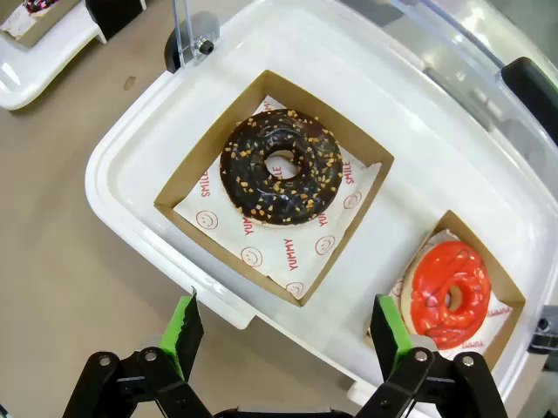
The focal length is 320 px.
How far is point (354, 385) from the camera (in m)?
0.219
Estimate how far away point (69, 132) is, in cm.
24.5
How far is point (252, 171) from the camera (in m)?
0.223
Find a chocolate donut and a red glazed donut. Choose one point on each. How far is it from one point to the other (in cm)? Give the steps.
Chocolate donut: at (266, 198), depth ~ 21.9 cm
Red glazed donut: at (446, 286), depth ~ 22.6 cm
Offset across the image ~ 16.0 cm
Depth offset = 22.6 - 21.9 = 0.7 cm
Straight-line distance = sqrt(offset across the image**2 + depth offset**2) = sqrt(16.0**2 + 0.7**2) = 16.0 cm
